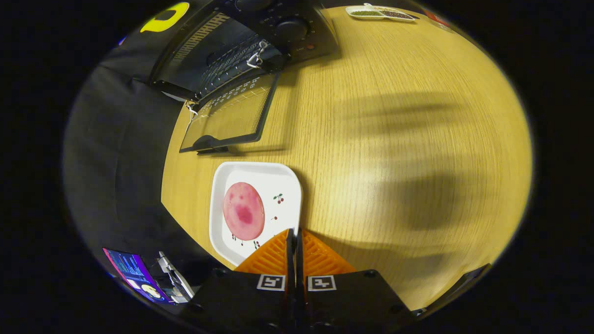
Query: How far into the scene is the white square plate near (285, 179), counting from the camera?
Result: 15.5 cm.
Query: How far is the surface at (408, 255) from where the picture was taken?
Result: 8.4 cm.
Query: is the surface at (379, 91) further away than 20 cm from cam
Reply YES or NO.
Result: NO.
Query: What's the z-distance of the surface at (368, 163) from the camera?
Result: 12.2 cm.
